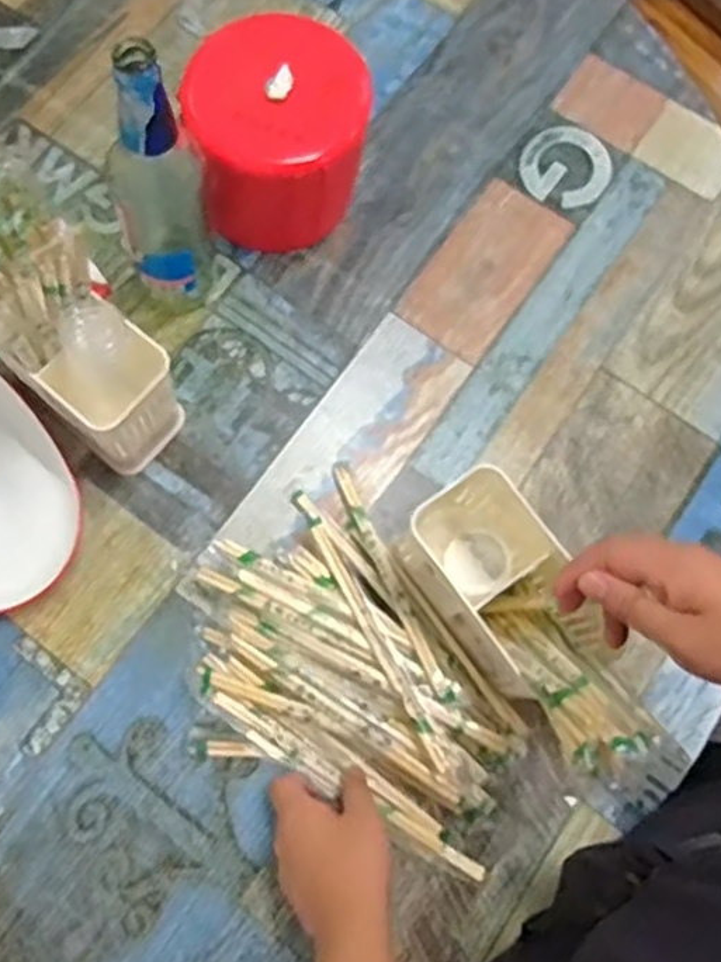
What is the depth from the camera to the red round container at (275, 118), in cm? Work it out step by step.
Opposite edges: (275, 11), (275, 252)
True span across the view ≈ 20.3 cm
Span in the image = 252 − 11 = 241 px
Focal length ≈ 880 px
Depth = focal length × true span / span in the image = 880 × 20.3 / 241 = 74.1 cm
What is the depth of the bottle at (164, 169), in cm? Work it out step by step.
Opposite edges: (118, 44), (197, 300)
True span across the view ≈ 19.7 cm
Span in the image = √((197 − 118)² + (300 − 44)²) = 268 px
Depth = focal length × true span / span in the image = 880 × 19.7 / 268 = 64.7 cm
